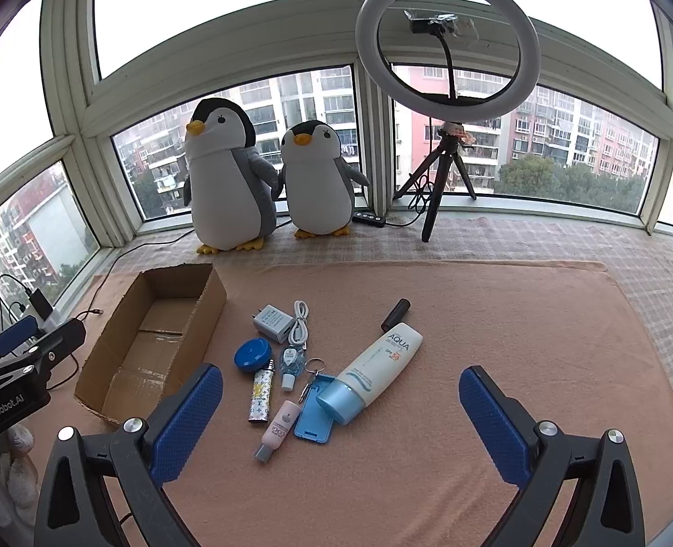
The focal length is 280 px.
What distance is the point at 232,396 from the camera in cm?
29.7

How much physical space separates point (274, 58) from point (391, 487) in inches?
24.27

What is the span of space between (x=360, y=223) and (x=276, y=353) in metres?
0.324

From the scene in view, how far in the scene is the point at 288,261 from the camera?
1.599 feet

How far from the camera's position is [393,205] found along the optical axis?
0.577 m

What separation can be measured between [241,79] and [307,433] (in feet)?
1.906

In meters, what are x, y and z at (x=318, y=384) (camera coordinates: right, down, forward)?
(-0.021, 0.124, 0.300)

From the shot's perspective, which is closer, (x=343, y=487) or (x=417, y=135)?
(x=343, y=487)

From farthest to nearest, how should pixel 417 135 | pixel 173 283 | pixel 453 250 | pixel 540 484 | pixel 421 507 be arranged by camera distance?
1. pixel 417 135
2. pixel 453 250
3. pixel 173 283
4. pixel 421 507
5. pixel 540 484

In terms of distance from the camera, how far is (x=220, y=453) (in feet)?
0.790

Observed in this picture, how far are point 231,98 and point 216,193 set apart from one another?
0.210 m

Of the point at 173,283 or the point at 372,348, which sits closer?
the point at 372,348

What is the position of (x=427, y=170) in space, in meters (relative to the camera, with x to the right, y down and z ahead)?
(0.170, -0.196, 0.491)

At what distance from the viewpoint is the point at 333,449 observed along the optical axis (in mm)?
243

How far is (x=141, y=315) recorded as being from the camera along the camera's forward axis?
39.6cm

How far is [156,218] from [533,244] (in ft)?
3.094

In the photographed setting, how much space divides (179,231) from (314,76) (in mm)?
491

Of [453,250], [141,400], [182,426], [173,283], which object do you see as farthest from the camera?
[453,250]

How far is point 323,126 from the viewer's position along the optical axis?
437 millimetres

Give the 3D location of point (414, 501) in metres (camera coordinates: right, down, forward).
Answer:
(0.072, 0.210, 0.190)

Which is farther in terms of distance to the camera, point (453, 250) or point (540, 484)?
point (453, 250)

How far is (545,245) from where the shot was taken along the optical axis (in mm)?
456

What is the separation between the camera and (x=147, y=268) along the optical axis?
536mm
